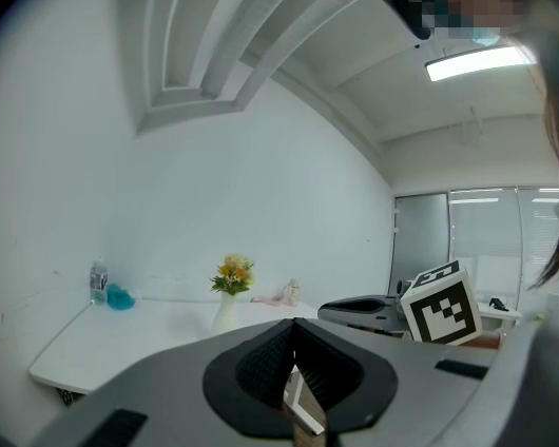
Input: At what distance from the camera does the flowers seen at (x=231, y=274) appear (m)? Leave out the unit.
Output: 0.44
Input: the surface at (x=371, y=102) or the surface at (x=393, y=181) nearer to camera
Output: surface at (x=371, y=102)
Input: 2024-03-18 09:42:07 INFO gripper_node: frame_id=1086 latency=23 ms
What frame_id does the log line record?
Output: The log line records a frame_id of 1086.
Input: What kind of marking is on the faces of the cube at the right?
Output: Black-and-white square marker patterns
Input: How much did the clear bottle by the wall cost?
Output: Can't tell from the photo.
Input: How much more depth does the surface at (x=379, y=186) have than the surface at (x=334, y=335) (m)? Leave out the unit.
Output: 1.96
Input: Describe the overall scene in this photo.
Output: A wide-angle view shows a bright room with white walls and a white table holding a vase of yellow flowers, a clear bottle, a teal item and a pinkish item. Dark and grey gripper parts fill the foreground, and a cube with printed markers sits at the right. Behind it are large glass panels, with a lit ceiling light above.
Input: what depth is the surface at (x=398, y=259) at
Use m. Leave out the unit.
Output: 2.14
